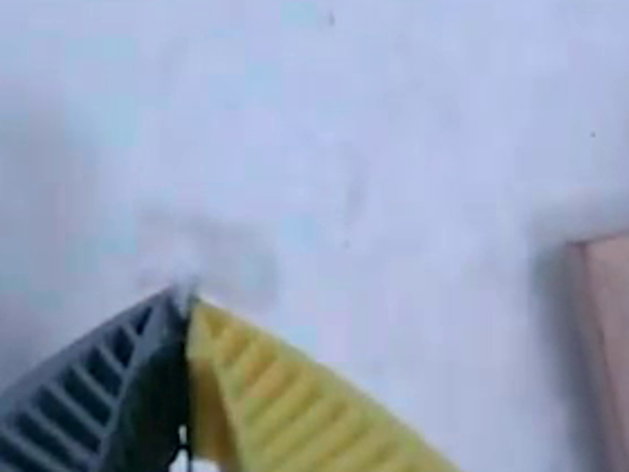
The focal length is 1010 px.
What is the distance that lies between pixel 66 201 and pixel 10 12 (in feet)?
0.099

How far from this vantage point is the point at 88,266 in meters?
0.151

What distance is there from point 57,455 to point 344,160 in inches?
2.73

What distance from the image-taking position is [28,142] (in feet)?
0.493

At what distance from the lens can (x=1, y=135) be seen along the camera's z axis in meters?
0.150

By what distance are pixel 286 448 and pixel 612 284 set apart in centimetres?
6.6

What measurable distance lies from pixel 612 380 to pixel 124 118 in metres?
0.080

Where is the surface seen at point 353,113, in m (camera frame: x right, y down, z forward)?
(0.006, -0.019, 0.154)

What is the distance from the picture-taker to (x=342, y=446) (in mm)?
104

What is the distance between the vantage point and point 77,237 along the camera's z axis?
0.151 meters

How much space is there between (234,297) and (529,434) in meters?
0.048

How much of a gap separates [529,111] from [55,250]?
2.94 inches

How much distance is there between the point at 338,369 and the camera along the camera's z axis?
0.505ft

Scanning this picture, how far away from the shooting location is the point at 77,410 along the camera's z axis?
0.105 metres

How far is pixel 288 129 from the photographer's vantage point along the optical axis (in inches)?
6.03

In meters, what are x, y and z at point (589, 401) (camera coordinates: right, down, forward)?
(0.040, 0.024, 0.156)

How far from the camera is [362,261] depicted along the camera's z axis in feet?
0.505

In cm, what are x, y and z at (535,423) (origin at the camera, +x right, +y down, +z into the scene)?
(3.2, 2.7, 15.6)
